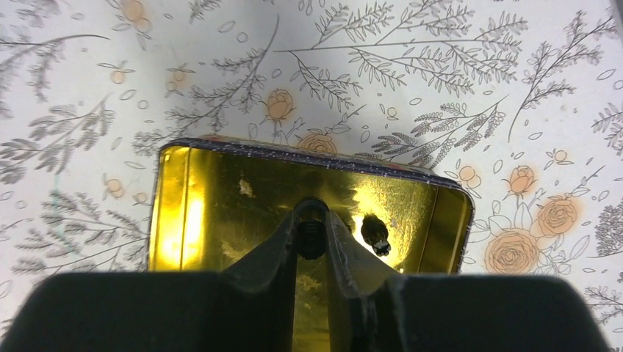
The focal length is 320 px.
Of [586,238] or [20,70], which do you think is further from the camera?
[586,238]

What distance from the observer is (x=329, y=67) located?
7.99 inches

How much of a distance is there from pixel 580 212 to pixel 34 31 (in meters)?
0.384

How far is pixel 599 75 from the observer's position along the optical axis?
0.666 feet

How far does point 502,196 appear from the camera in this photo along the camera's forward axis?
22.0cm

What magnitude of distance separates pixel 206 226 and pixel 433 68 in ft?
0.605

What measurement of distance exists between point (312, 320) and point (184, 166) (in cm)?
14.5

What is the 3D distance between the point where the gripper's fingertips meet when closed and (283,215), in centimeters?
7.3

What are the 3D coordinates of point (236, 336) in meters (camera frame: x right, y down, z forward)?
(-0.011, 0.022, 0.044)

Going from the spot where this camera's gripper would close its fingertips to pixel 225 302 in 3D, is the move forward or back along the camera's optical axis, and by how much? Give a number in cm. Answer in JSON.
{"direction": "back", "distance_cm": 11.1}

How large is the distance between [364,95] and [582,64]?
0.141m

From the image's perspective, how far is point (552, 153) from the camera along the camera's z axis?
0.213m

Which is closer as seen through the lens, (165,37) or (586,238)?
(165,37)

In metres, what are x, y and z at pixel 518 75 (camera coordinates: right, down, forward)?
(0.132, -0.068, 0.203)

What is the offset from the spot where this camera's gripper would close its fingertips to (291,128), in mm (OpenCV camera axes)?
(-15, -52, 62)

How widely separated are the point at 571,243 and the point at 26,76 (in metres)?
0.391

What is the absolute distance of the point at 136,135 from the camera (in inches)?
8.36

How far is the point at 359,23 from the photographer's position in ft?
0.648

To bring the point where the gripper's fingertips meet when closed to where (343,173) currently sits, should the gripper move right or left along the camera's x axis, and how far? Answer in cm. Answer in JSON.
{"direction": "right", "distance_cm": 2.0}

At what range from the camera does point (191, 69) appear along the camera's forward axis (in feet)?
0.667

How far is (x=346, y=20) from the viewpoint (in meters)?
0.197

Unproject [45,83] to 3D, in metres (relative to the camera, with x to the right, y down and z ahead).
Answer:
(-0.176, -0.063, 0.206)

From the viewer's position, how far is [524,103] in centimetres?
20.7

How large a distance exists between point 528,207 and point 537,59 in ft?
0.324
